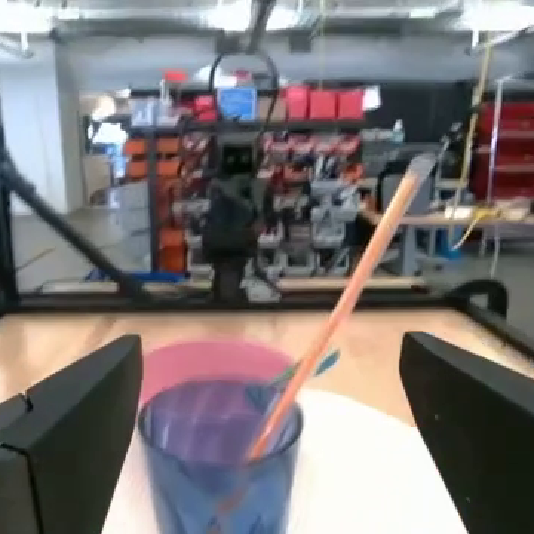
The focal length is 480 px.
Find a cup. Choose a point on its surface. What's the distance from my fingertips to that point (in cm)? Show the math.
Where the fingertips would meet: pixel (270, 351), depth ≈ 10.9 cm
Cup: pixel (218, 496), depth ≈ 22.4 cm
Ahead = object depth - fingertip depth = 22.4 - 10.9 = 11.5 cm
Right of the fingertips ≈ -1.3 cm
Down from the fingertips ≈ 8.8 cm
Distance = sqrt(ahead^2 + right^2 + down^2) = sqrt(11.5^2 + (-1.3)^2 + 8.8^2) = 14.5 cm
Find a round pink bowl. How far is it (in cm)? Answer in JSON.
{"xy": [215, 358], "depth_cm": 46.8}
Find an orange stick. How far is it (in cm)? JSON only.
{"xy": [420, 168], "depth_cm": 26.2}
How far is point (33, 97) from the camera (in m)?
4.886
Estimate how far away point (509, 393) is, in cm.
7.3
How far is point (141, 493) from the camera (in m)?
0.364
